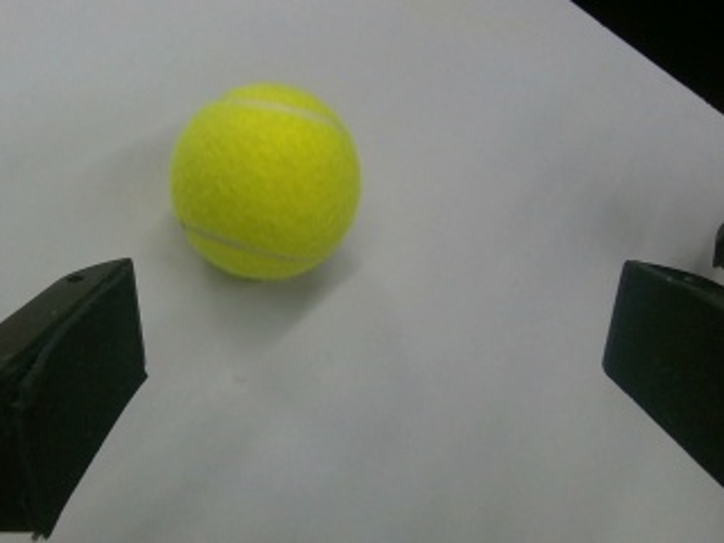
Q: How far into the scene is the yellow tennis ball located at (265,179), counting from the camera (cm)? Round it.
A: 14 centimeters
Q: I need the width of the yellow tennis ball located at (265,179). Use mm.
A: 61 millimeters
